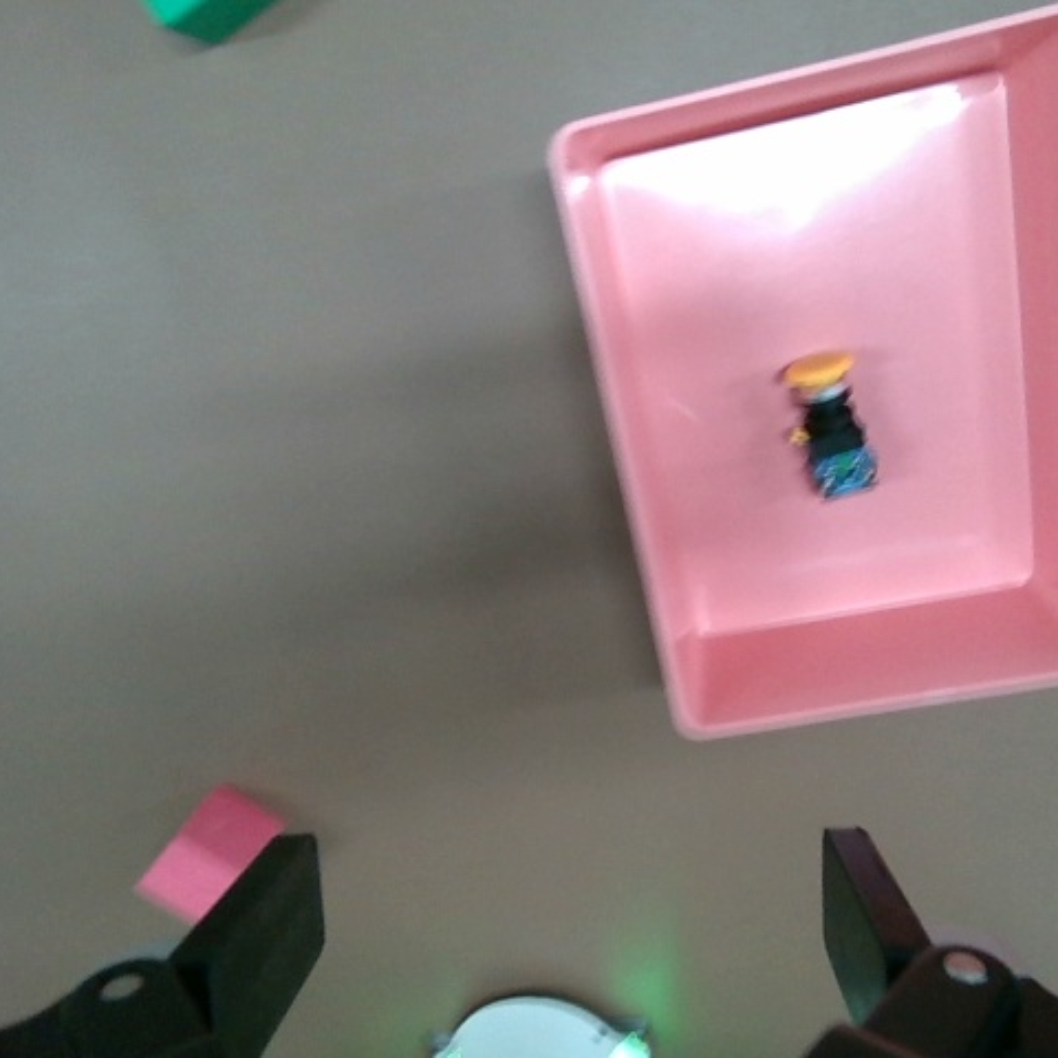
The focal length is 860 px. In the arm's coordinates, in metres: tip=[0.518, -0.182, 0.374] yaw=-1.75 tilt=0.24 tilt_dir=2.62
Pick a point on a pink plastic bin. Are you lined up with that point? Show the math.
Pink plastic bin: at (904, 208)
Where the gripper would land: (656, 421)
Offset right in the image ≈ 0.135 m
Offset up in the image ≈ 0.120 m
Image right, in the arm's axes = (cos(yaw), sin(yaw)) = (cos(-1.75), sin(-1.75)) = (-0.178, -0.984)
Image up, in the arm's axes = (-sin(yaw), cos(yaw)) = (0.984, -0.178)
Move = offset right × image right + offset up × image up = 0.135 × (-0.178, -0.984) + 0.120 × (0.984, -0.178) = (0.094, -0.154) m
New position = tip + move = (0.518, -0.182) + (0.094, -0.154) = (0.612, -0.336) m
Distance to move = √(0.094² + (-0.154)²) = 0.180 m
Lined up (within 0.02 m)? 0.180 ≥ 0.02, so no
